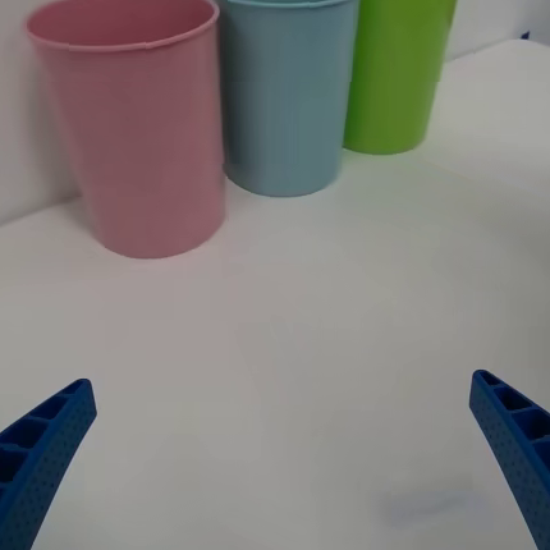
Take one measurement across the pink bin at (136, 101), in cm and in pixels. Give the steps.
Physical span ≈ 14.6 cm
Edges: (59, 125), (220, 120)
Span in the image = √((220 - 59)² + (125 - 120)²) = 161 px
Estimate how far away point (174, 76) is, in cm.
41.3
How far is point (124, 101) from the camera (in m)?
0.410
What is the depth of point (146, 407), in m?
0.396
